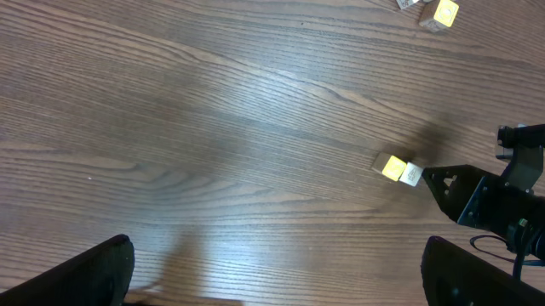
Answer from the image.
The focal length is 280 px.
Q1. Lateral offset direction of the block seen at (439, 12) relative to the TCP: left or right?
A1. right

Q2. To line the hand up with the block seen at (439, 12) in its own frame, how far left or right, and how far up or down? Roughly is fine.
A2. 9 inches to the right, 3 inches up

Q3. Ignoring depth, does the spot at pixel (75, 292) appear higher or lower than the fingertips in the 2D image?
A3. lower

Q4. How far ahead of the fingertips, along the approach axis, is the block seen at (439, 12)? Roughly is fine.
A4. ~13 inches

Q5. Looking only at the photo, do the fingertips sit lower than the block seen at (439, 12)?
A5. yes

